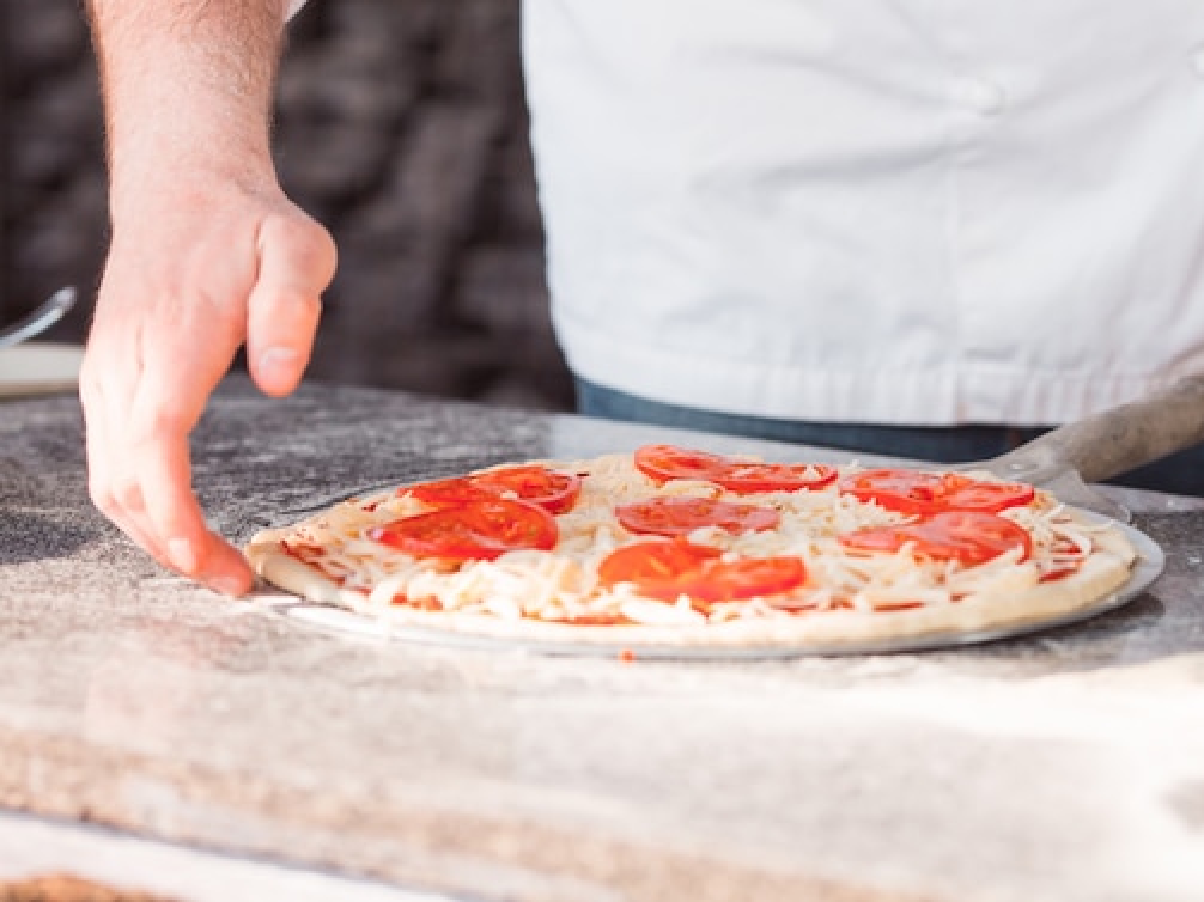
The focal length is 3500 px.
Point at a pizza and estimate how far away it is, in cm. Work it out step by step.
Pixel: (700, 553)
Opposite edges: (247, 553), (1138, 553)
Apparent span = 1138 - 247 = 891 px
True span ≈ 33.2 cm
Depth = focal length × true span / apparent span = 3500 × 33.2 / 891 = 130.4 cm
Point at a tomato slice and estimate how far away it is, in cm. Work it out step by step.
Pixel: (697, 573)
Opposite edges: (599, 565), (805, 580)
Apparent span = √((805 - 599)² + (580 - 565)²) = 207 px
True span ≈ 7.5 cm
Depth = focal length × true span / apparent span = 3500 × 7.5 / 207 = 126.8 cm
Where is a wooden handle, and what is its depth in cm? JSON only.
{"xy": [1193, 410], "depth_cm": 150.4}
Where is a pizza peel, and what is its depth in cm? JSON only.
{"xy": [1028, 462], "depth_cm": 146.4}
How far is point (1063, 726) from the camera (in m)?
1.152
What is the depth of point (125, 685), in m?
1.184
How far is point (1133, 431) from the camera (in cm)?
147.6
